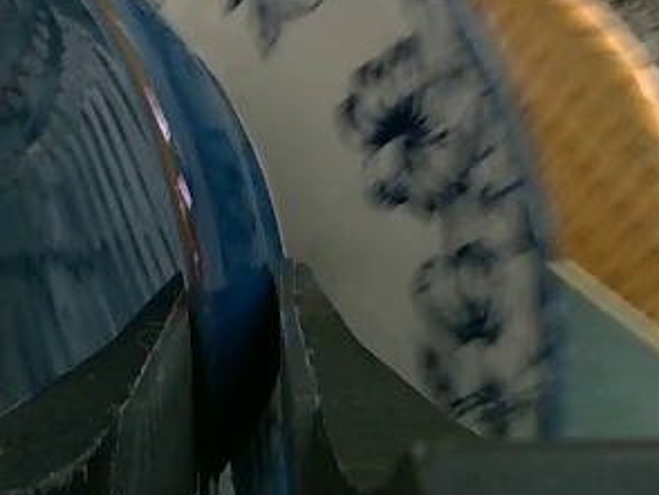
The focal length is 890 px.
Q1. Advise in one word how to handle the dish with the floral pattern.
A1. Gently

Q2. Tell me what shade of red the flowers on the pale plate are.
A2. The flowers on the pale plate are dark blue, not red.

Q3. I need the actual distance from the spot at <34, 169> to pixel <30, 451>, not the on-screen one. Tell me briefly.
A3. That's roughly 12.6 cm.

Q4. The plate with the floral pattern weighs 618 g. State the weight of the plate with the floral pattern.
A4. 618 g

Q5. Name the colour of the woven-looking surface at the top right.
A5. Golden orange-brown

